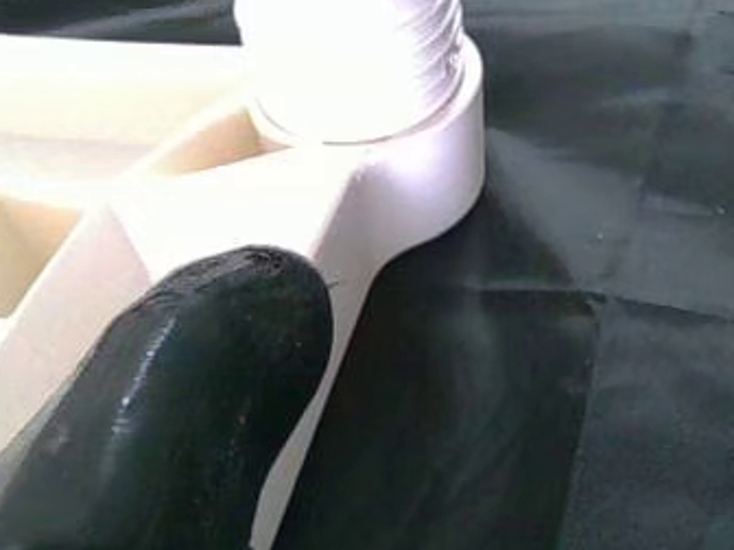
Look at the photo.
[INFO] depth reading for the point at (691, 537): 17.7 cm
[INFO] depth reading for the point at (306, 182): 20.5 cm
[INFO] depth reading for the point at (182, 319): 8.0 cm
[INFO] depth reading for the point at (317, 184): 20.4 cm
[INFO] depth reading for the point at (601, 457): 19.3 cm
[INFO] depth reading for the point at (346, 136): 21.5 cm
[INFO] distance from camera to the point at (291, 269): 9.7 cm
[INFO] Euclidean distance the point at (691, 537) to the point at (346, 136): 12.0 cm
